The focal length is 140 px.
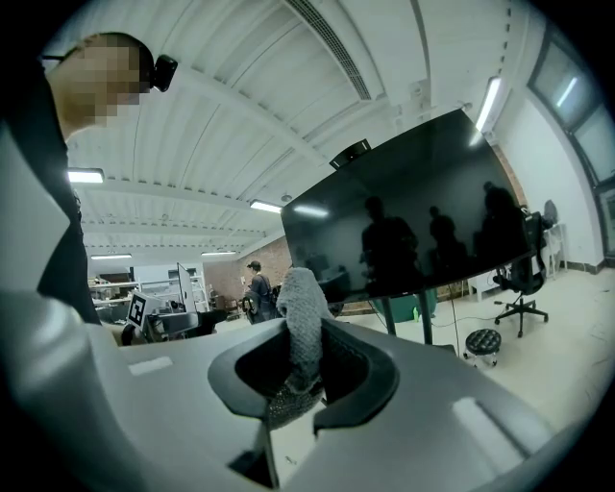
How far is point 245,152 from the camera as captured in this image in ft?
5.40

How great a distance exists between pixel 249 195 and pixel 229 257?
13.125 feet

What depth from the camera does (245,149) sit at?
5.248 ft

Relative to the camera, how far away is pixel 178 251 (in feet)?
12.63

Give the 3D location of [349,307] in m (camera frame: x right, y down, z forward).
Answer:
(0.954, 1.406, 3.204)

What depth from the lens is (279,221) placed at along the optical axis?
4.23 meters

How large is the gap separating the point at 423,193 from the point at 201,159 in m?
2.33

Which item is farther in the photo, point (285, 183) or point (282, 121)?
point (285, 183)

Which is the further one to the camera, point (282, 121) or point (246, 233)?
point (246, 233)

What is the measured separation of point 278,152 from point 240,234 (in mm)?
2990

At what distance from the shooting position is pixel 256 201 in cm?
221.2

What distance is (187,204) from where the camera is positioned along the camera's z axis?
2195 millimetres

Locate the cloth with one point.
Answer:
[305,322]

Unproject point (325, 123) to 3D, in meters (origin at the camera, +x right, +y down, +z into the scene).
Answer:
(0.218, -1.617, 1.548)

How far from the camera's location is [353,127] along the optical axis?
164.3 cm

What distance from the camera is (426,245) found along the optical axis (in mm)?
510

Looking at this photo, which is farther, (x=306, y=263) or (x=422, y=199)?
(x=306, y=263)

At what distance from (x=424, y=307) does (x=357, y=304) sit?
2701 mm
